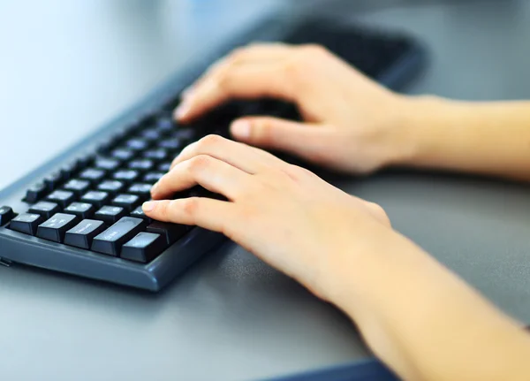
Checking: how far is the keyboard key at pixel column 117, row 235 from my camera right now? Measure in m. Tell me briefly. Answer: From the lens, the keyboard key at pixel column 117, row 235 is about 0.546 meters away.
